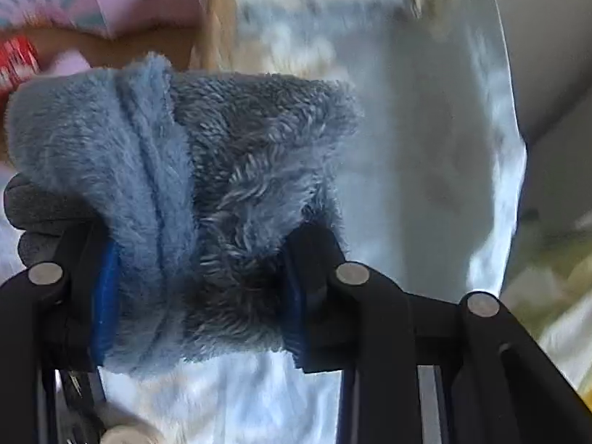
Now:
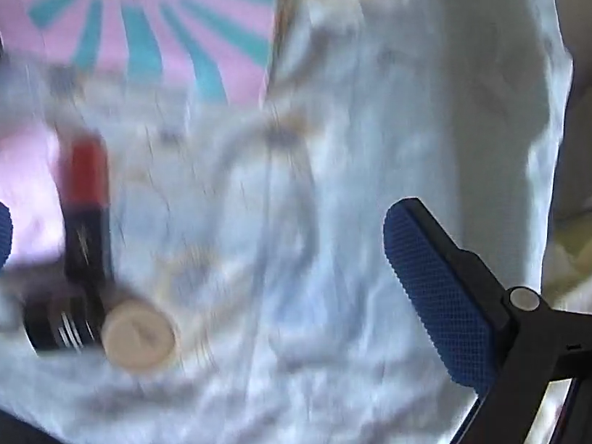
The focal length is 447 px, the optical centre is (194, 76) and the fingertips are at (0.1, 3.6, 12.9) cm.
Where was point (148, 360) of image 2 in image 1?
out of view
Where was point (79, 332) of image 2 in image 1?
out of view
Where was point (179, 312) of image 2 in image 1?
[161, 421]
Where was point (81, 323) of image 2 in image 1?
out of view
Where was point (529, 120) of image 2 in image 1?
[477, 220]
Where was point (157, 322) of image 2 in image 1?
[140, 441]
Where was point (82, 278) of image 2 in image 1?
[78, 406]
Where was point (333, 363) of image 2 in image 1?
out of view
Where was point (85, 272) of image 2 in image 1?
[80, 402]
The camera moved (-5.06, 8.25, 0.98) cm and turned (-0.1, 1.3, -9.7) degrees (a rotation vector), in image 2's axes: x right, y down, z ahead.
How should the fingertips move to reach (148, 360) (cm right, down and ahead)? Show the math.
In image 1: out of view, so can't triangulate
Estimated depth ≈ 15.9 cm
Right of the camera ≈ -1.9 cm
Down from the camera ≈ 11.9 cm
From the fingertips = (right, down, depth) − fingertips = (-1.9, 11.9, 15.9) − (0.1, 3.6, 12.9) = (-2.0, 8.3, 3.0) cm
Between the fingers? no
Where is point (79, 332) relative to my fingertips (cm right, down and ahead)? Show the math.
In image 1: out of view, so can't triangulate
Estimated depth ≈ 16.5 cm
Right of the camera ≈ -5.0 cm
Down from the camera ≈ 11.0 cm
From the fingertips = (right, down, depth) − fingertips = (-5.0, 11.0, 16.5) − (0.1, 3.6, 12.9) = (-5.1, 7.4, 3.6) cm
Between the fingers? no
